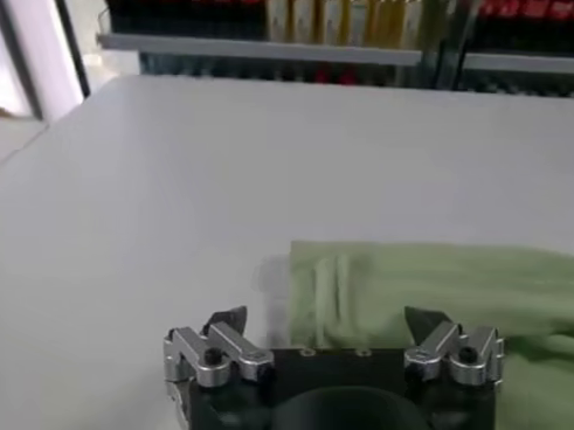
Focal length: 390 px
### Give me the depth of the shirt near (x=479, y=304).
Close to 254 mm.

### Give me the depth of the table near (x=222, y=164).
Close to 418 mm.

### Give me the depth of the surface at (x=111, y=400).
Close to 212 mm.

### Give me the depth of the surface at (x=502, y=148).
Close to 462 mm.

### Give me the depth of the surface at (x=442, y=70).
Close to 1018 mm.

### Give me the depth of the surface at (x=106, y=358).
Close to 234 mm.

